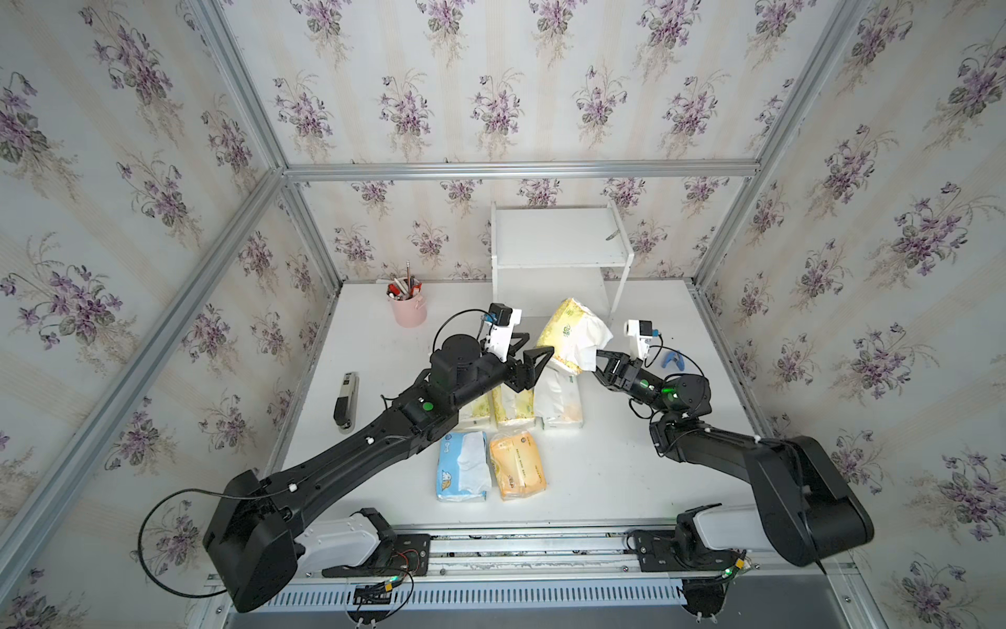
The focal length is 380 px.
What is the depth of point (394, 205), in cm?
105.9
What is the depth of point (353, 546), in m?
0.583
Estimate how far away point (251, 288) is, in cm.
88.3
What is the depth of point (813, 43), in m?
0.784
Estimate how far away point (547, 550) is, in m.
0.761
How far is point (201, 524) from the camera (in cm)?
71.5
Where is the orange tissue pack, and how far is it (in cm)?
(515, 456), 84.1 cm
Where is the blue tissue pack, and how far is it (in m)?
(463, 469), 0.796 m
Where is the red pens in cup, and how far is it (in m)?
(401, 289), 1.070 m
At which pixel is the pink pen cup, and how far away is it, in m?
(413, 311), 1.057 m
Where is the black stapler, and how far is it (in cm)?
(346, 412), 88.2 cm
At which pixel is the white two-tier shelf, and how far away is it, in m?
(546, 257), 0.807 m
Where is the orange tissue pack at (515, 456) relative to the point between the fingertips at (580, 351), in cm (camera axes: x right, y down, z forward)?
-12.0, 24.1, 11.1
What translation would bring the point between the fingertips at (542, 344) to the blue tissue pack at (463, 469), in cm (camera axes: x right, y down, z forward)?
-15.5, 26.8, 8.9
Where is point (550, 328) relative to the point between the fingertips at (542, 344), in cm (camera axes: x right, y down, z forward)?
1.5, -2.8, -0.4
